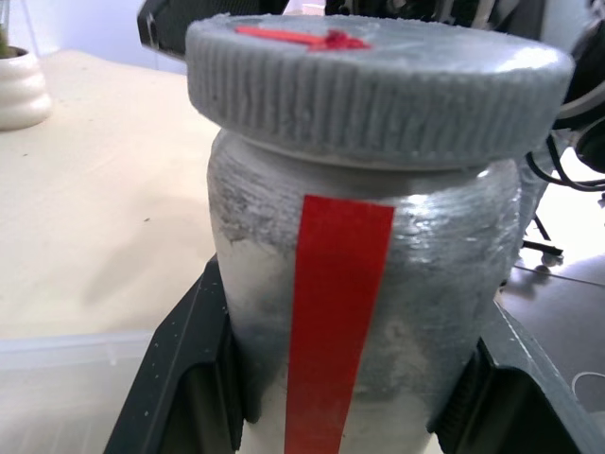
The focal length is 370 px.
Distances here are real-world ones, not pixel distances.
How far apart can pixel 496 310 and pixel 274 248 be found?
1.74 inches

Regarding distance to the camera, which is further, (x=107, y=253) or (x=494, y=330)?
(x=107, y=253)

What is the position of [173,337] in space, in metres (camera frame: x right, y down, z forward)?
(-0.022, 0.018, 0.062)

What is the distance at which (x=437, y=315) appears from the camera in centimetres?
5.3

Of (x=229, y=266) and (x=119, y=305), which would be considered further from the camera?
(x=119, y=305)

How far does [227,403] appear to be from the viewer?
6.3 centimetres

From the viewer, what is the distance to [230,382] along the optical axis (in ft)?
0.207

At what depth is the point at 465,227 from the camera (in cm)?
5.3

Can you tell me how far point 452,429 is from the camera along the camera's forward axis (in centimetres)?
6.6

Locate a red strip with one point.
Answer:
[335,311]

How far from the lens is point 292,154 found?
51 millimetres

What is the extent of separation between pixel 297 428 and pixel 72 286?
0.235 m

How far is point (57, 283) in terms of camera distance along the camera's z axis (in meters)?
0.245

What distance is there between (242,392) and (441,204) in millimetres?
48

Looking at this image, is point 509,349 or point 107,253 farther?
point 107,253

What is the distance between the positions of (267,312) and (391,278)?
0.061ft

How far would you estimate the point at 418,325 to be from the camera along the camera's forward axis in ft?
0.175

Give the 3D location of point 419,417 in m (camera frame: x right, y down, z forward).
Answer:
(0.020, 0.032, 0.063)
